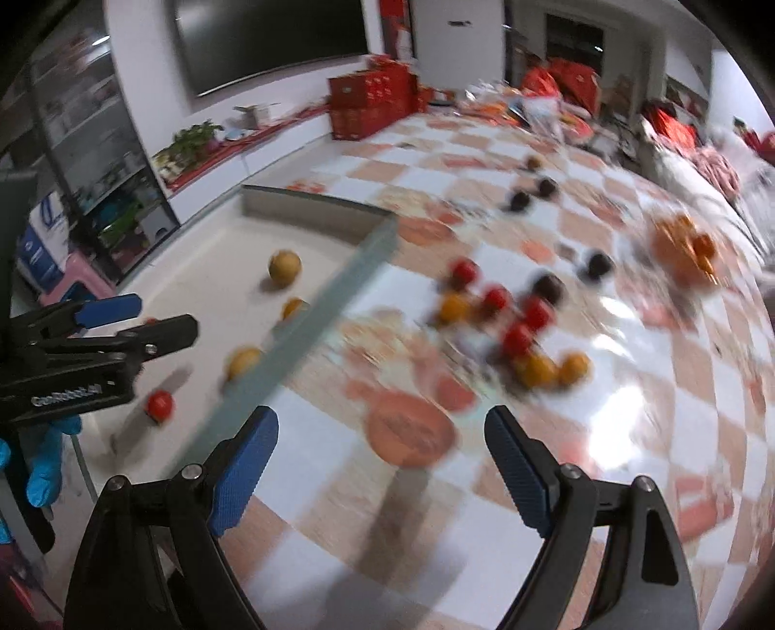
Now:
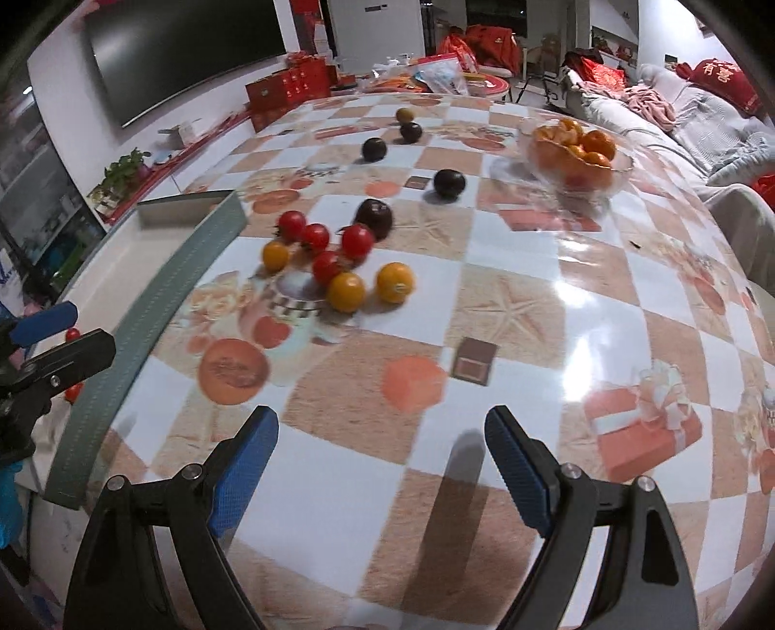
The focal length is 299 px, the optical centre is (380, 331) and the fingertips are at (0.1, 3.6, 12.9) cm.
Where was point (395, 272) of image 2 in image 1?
[581, 360]
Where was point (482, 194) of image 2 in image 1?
[619, 279]
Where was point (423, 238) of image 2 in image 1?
[582, 321]
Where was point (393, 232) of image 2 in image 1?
[558, 308]
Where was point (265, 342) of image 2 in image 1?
[448, 405]
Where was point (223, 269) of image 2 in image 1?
[378, 301]
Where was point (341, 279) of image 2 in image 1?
[533, 355]
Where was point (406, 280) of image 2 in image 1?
[588, 369]
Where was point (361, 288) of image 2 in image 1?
[549, 368]
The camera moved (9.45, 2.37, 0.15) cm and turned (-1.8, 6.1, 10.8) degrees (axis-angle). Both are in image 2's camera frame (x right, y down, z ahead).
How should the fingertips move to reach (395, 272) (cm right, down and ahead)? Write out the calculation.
In image 1: (581, 360)
Lens distortion: too large to triangulate
Depth ≈ 15.5 cm
Right of the camera = (x − centre x) × depth ÷ focal length = (395 − 380) × 15.5 ÷ 299 = 0.8 cm
Down from the camera = (y − centre y) × depth ÷ focal length = (272 − 331) × 15.5 ÷ 299 = -3.1 cm
From the fingertips = (right, down, depth) − fingertips = (0.8, -3.1, 15.5) − (0.1, 3.6, 12.9) = (0.7, -6.7, 2.6) cm
Between the fingers? no
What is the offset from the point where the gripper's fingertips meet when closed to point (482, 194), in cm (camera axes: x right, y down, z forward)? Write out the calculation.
In image 1: (619, 279)
Lens distortion: too large to triangulate
Depth ≈ 22.0 cm
Right of the camera ≈ 8.6 cm
Down from the camera ≈ -11.5 cm
From the fingertips = (right, down, depth) − fingertips = (8.6, -11.5, 22.0) − (0.1, 3.6, 12.9) = (8.5, -15.1, 9.1) cm
Between the fingers? no
